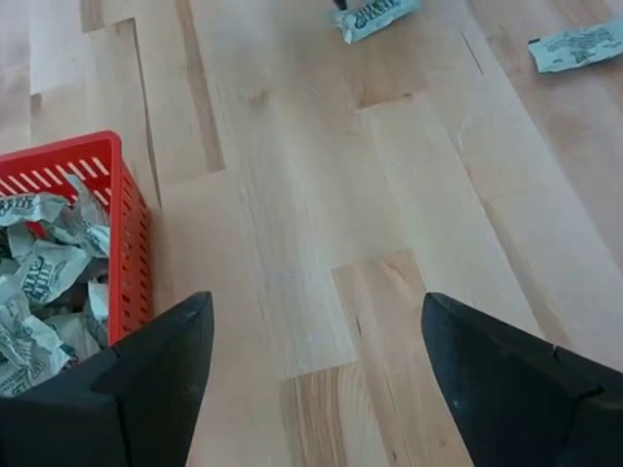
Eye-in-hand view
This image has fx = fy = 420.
What is the fingertip distance to the pale green sachet seen at [565, 51]? 23.7 centimetres.
How far does the hand have to reach forward to get level with the red basket seen at [25, 170]? Close to 12.4 centimetres.
What's the planar correction from the current tool axis to the red basket seen at [25, 170]? Move 14.7 centimetres to the left and 1.3 centimetres up.
